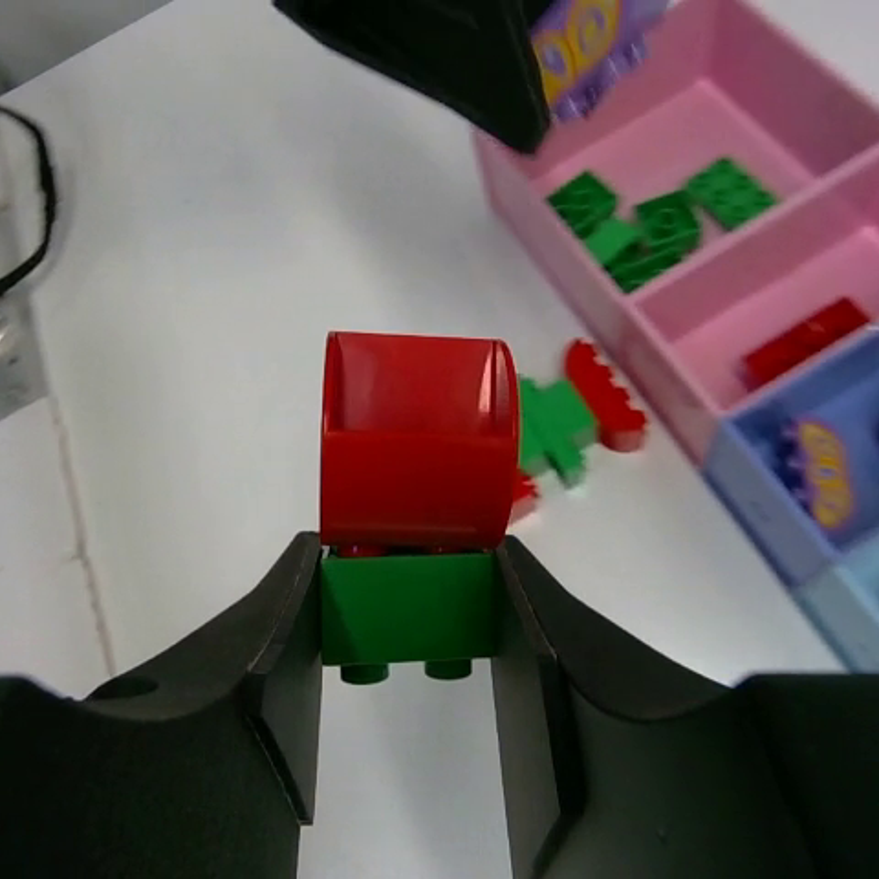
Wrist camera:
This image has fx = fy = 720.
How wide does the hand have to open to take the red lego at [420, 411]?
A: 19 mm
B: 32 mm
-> B
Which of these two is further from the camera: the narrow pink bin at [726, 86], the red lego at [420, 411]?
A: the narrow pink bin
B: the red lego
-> A
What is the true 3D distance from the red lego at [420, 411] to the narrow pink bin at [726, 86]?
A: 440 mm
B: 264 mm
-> A
